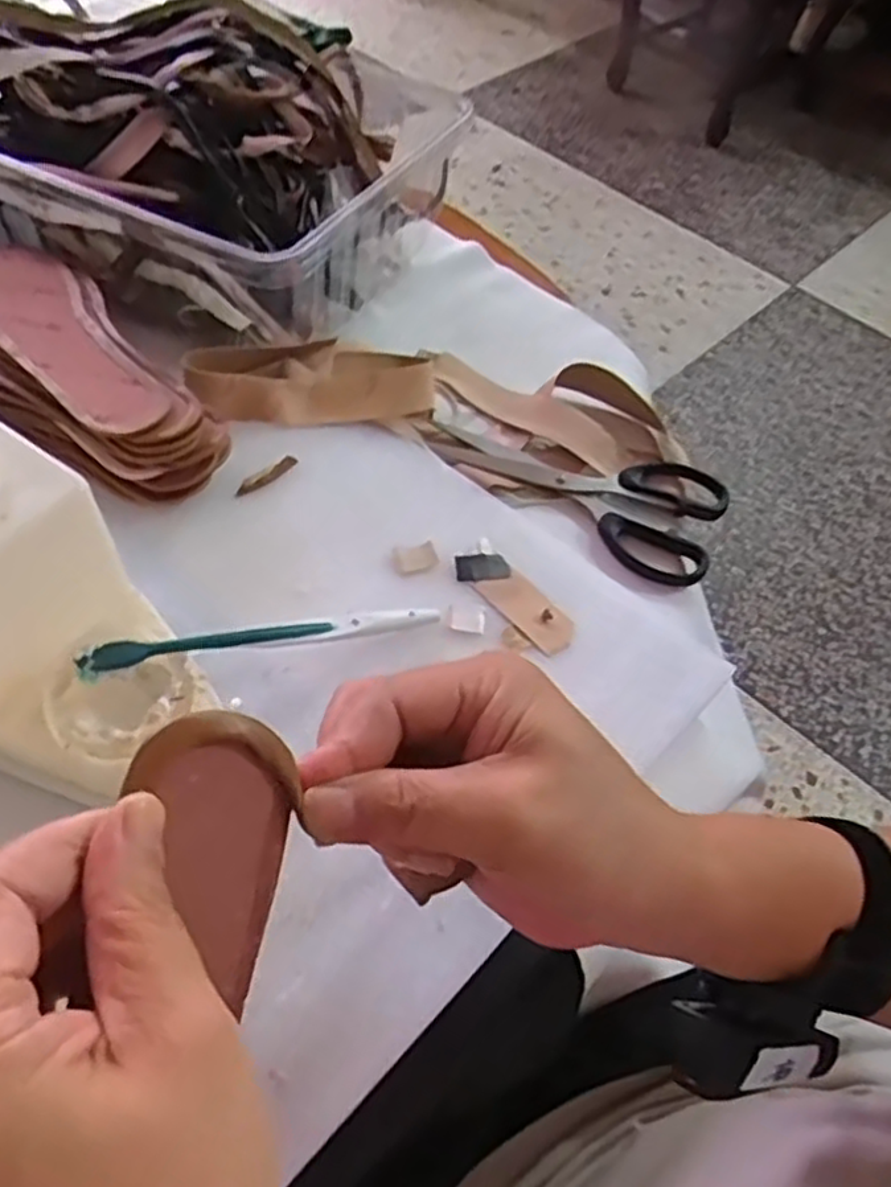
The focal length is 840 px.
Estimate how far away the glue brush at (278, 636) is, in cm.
42.4
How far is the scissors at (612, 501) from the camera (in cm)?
55.3
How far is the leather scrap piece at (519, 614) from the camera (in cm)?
47.9
